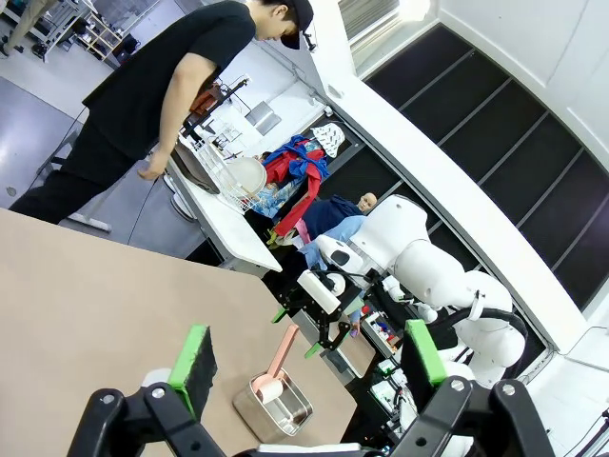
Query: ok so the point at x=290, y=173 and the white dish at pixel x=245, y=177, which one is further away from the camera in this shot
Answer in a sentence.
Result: Measured from the camera, the farther of the point at x=290, y=173 and the white dish at pixel x=245, y=177 is the point at x=290, y=173.
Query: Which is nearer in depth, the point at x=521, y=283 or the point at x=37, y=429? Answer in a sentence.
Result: Of the point at x=37, y=429 and the point at x=521, y=283, the one nearer the lens is the point at x=37, y=429.
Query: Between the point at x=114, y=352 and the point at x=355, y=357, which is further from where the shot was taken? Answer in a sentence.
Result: Of the pair the point at x=355, y=357 and the point at x=114, y=352, the one farther out is the point at x=355, y=357.
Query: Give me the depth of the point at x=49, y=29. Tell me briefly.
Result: The scene depth at the point at x=49, y=29 is 2.62 m.
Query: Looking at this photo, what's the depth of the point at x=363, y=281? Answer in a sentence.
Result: The z-distance from the camera to the point at x=363, y=281 is 0.58 m.
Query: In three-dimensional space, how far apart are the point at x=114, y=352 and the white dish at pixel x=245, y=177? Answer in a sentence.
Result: The distance of the point at x=114, y=352 from the white dish at pixel x=245, y=177 is about 1.51 m.
